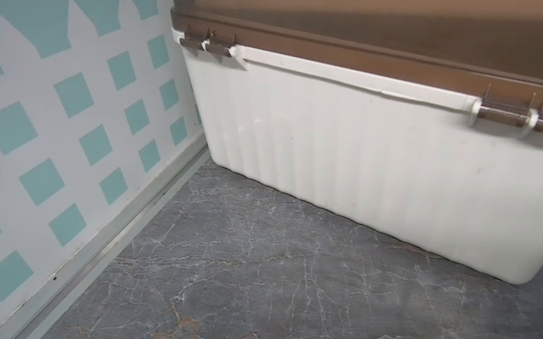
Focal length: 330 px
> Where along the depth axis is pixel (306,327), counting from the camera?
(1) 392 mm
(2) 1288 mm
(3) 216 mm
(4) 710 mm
3
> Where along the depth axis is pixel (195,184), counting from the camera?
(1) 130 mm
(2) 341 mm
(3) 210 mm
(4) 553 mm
2
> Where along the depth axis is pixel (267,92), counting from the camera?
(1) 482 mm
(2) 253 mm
2
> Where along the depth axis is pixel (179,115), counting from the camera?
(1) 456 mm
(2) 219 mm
1
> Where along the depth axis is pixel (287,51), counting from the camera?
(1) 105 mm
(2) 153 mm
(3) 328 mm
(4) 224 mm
4
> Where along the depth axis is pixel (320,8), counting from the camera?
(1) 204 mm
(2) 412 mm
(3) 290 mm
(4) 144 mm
1
